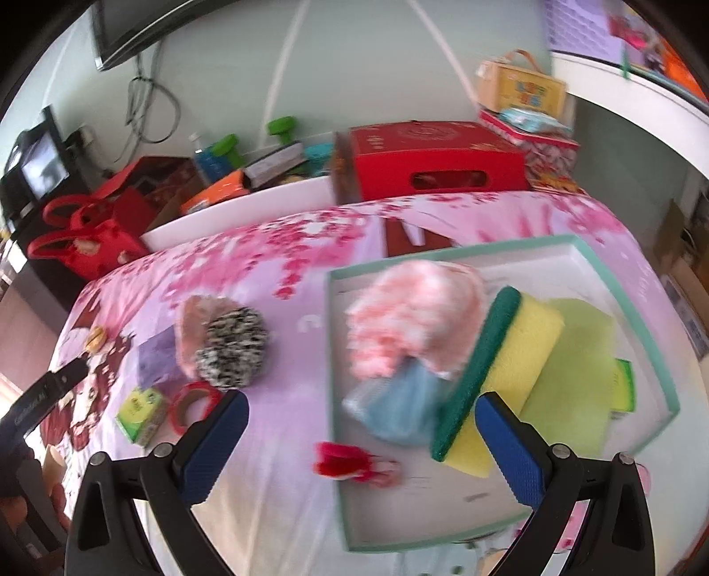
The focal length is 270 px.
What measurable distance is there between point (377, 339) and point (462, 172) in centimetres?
39.4

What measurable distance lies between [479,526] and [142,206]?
703 mm

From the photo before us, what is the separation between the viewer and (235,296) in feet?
0.959

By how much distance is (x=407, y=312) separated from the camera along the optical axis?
174mm

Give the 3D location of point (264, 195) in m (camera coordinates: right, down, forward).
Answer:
(-0.150, -0.186, 0.383)

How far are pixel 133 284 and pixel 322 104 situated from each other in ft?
1.849

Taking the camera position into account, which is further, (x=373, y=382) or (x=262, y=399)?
(x=262, y=399)

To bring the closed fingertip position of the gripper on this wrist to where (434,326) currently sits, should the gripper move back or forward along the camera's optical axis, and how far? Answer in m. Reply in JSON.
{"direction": "forward", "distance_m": 0.033}

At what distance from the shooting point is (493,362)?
12.8cm

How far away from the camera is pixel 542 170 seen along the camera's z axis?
44.2 centimetres

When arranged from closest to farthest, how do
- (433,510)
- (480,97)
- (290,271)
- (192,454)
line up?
1. (192,454)
2. (433,510)
3. (290,271)
4. (480,97)

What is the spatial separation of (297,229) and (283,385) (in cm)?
22.1

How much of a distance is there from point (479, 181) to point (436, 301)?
0.374 m

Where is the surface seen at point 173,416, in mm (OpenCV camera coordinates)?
(-167, 93, 191)

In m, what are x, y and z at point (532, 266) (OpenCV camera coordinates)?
(0.187, -0.050, 0.248)

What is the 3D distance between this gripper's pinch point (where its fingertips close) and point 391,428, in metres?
0.044

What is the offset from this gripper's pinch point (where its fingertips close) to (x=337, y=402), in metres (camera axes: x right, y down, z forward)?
(-0.016, 0.027, 0.058)

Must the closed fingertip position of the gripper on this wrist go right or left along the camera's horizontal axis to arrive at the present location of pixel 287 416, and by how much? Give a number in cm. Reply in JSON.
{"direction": "left", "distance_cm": 5.7}

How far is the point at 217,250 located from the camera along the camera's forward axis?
1.178ft

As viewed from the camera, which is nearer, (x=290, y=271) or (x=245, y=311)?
(x=245, y=311)

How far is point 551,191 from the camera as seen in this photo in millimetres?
420

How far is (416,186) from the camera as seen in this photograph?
0.427m

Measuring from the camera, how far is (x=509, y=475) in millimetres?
70

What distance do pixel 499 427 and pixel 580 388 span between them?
0.394 feet

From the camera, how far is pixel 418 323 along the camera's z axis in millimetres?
164

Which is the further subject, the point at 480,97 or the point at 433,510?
the point at 480,97

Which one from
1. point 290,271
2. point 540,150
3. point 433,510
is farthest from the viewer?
point 540,150
